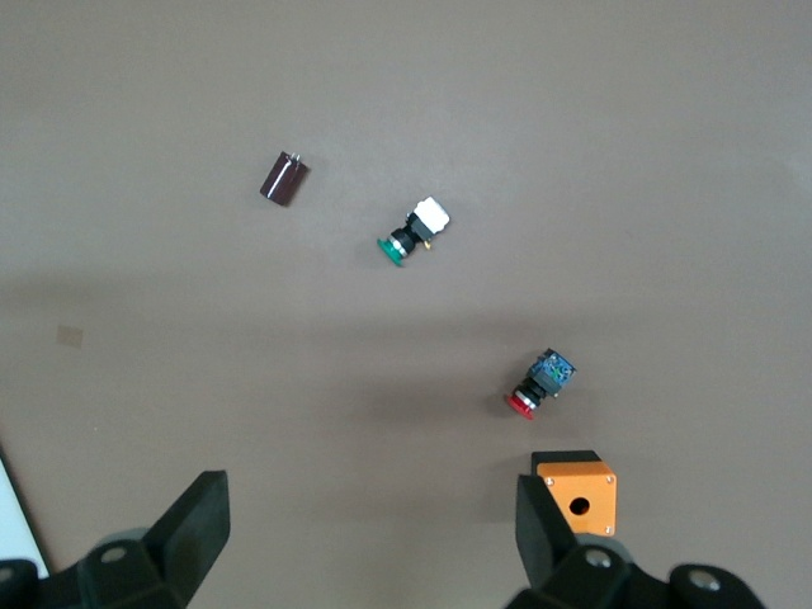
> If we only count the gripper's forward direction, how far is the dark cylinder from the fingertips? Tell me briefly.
I'd say 37.8 cm.
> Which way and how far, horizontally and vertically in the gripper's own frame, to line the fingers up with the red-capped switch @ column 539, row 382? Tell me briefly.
Shift 15.9 cm right and 6.8 cm down.
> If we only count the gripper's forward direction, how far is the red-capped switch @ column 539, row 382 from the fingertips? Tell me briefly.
I'd say 37.2 cm.
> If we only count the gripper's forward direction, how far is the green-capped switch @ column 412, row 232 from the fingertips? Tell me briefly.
I'd say 37.7 cm.
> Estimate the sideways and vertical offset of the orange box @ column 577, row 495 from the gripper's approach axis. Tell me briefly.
Move 19.5 cm right and 18.4 cm down.
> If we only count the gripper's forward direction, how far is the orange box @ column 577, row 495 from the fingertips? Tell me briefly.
I'd say 33.9 cm.
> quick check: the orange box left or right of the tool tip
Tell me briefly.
Right!
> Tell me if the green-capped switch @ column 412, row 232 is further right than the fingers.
Yes
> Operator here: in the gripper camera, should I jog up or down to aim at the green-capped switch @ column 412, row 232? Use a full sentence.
Shift up, then it points at the green-capped switch @ column 412, row 232.
